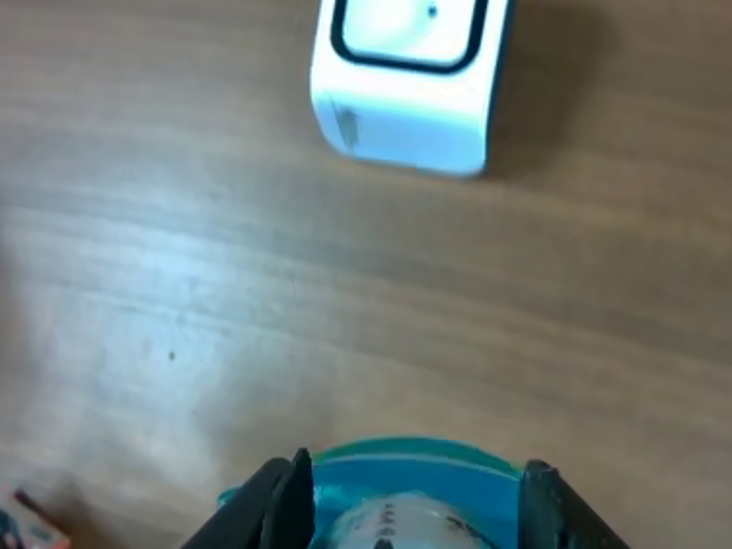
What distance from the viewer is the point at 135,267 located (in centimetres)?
37.3

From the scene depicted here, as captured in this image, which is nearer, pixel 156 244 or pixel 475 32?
pixel 475 32

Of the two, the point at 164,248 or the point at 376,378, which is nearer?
the point at 376,378

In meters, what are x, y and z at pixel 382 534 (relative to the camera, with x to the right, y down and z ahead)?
(0.002, 0.035, 0.085)

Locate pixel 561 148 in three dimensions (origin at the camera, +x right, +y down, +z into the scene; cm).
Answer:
(10.6, -6.8, 33.2)

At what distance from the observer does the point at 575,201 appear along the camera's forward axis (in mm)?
323

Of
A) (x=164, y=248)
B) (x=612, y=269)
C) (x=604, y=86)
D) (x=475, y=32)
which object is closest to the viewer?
(x=475, y=32)

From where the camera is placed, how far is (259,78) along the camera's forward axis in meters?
0.386

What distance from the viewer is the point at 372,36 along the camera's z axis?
0.295 meters

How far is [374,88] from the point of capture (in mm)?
295

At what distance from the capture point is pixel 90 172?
39.7 cm

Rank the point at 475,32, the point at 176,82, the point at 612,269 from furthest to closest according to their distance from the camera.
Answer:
the point at 176,82, the point at 612,269, the point at 475,32

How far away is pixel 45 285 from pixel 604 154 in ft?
1.074

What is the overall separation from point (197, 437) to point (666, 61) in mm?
323

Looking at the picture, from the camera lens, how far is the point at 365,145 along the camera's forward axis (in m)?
0.337

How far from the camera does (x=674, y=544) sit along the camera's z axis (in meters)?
0.276

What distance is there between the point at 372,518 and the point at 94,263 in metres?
0.334

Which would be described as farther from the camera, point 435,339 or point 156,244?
point 156,244

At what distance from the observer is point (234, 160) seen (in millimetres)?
375

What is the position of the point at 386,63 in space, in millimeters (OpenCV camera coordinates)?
(10, -99, 294)

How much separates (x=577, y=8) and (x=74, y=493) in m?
0.385

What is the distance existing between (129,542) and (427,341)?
185mm

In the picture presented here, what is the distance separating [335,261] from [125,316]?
4.92 inches
